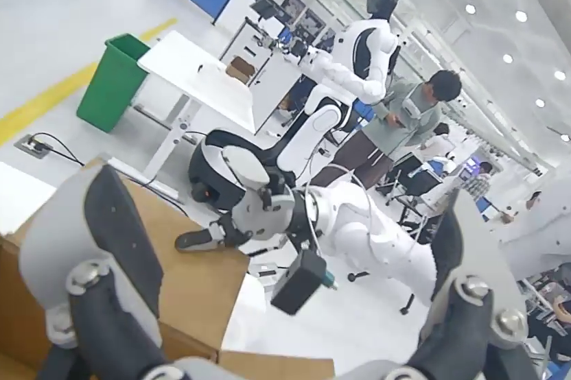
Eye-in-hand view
Grasp planning: width of the green bin @ (x=117, y=78)?
Options: 0.7 ft | 0.4 ft
Answer: 0.7 ft
longest dimension the green bin @ (x=117, y=78)
Options: 4.0 ft | 2.7 ft | 1.3 ft | 1.9 ft
Answer: 1.9 ft
Depth of the green bin @ (x=117, y=78) from the viewer?
Options: 10.8 ft | 5.6 ft
Answer: 5.6 ft
